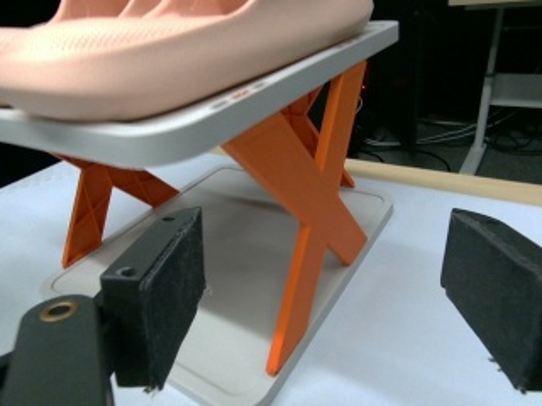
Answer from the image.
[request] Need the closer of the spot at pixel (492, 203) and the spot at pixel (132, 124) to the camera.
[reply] The spot at pixel (132, 124).
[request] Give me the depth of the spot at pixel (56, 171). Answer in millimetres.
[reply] 580 millimetres.
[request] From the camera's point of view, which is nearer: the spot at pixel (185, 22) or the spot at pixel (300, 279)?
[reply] The spot at pixel (185, 22).
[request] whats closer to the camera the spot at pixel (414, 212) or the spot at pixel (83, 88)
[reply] The spot at pixel (83, 88).
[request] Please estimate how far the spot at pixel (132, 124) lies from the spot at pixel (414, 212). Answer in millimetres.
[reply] 297 millimetres.
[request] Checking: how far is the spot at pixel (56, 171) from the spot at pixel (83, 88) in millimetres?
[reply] 522 millimetres.
